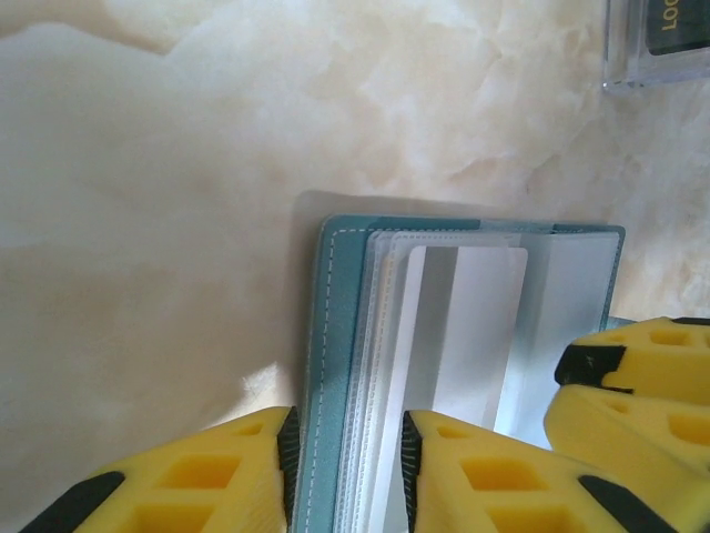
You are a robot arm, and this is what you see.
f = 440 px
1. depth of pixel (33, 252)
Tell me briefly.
72 millimeters from the camera.
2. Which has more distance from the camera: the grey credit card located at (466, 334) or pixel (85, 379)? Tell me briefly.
The grey credit card located at (466, 334).
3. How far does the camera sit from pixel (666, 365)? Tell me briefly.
Looks like 120 millimeters.
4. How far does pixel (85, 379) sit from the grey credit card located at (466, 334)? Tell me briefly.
Looks like 100 millimeters.
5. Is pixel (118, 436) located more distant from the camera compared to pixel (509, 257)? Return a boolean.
false
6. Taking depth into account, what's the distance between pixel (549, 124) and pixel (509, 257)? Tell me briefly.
Around 49 millimeters.
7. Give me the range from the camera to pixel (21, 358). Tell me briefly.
Roughly 74 millimeters from the viewpoint.
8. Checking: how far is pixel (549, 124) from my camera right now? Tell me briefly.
Approximately 148 millimeters.
